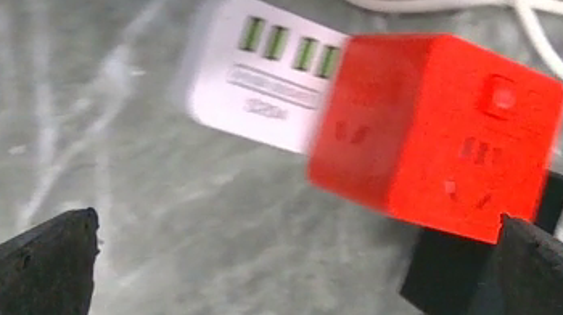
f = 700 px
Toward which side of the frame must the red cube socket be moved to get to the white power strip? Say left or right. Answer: left
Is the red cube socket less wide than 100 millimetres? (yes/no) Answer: Yes
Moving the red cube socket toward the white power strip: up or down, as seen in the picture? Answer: up
